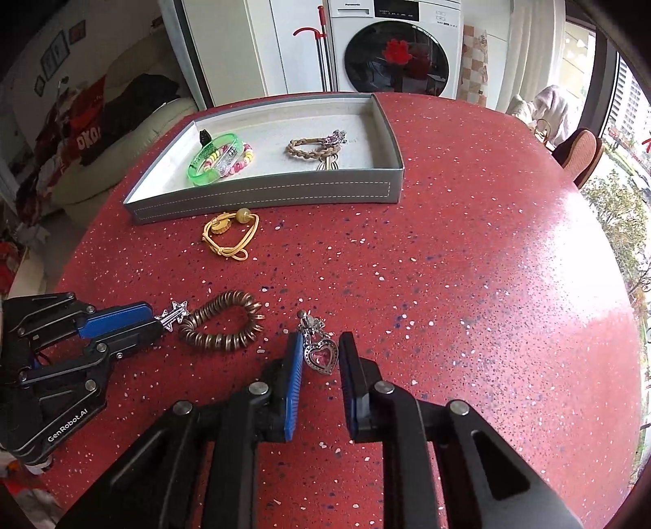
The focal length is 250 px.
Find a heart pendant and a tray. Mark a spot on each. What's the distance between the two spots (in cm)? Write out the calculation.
Heart pendant: pixel (320, 355), depth ≈ 13.1 cm
Tray: pixel (369, 173), depth ≈ 17.8 cm
Offset in the image plane ≈ 12.8 cm
Depth offset = 17.8 − 13.1 = 4.7 cm
Straight-line distance = √(offset in the image plane² + depth offset²) = √(12.8² + 4.7²) = 13.6 cm
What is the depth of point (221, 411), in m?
0.070
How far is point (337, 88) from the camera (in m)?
0.955
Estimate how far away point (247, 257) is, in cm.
19.1
